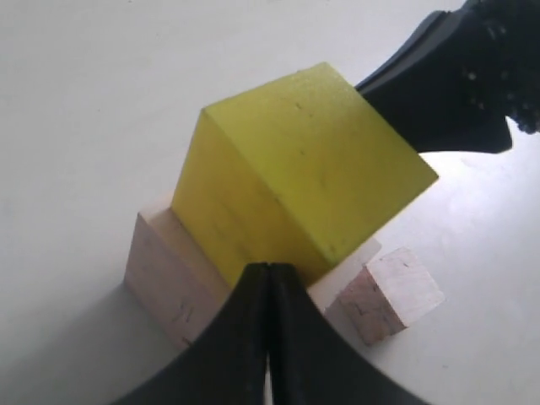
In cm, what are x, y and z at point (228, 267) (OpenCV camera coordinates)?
(-1.5, 3.1, 15.3)

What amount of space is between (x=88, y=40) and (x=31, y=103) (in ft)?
0.236

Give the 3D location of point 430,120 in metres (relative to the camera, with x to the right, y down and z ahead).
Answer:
(0.059, -0.023, 0.152)

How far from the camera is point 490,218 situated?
0.362m

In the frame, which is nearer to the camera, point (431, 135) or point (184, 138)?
point (431, 135)

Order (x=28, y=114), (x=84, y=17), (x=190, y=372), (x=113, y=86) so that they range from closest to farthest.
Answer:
(x=190, y=372), (x=28, y=114), (x=113, y=86), (x=84, y=17)

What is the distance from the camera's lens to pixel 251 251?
0.137 meters

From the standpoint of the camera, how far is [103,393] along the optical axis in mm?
194

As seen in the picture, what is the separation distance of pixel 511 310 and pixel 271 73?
26.6 centimetres

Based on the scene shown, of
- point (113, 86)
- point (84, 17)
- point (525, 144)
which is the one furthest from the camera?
point (525, 144)

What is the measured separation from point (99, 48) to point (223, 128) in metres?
0.233

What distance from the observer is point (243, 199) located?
0.127 m

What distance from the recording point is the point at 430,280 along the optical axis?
0.249 metres

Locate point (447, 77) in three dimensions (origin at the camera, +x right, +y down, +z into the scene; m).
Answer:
(0.062, -0.037, 0.144)

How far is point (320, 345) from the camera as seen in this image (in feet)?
0.250

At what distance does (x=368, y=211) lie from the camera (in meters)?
0.121

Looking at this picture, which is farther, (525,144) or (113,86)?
(525,144)

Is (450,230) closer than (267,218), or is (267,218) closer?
(267,218)

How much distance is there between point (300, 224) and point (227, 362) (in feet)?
0.166

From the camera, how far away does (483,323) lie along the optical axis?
0.972ft

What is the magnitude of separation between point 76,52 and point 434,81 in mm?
253

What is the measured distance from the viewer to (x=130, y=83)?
0.300 metres

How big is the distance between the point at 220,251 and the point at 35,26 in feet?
0.812
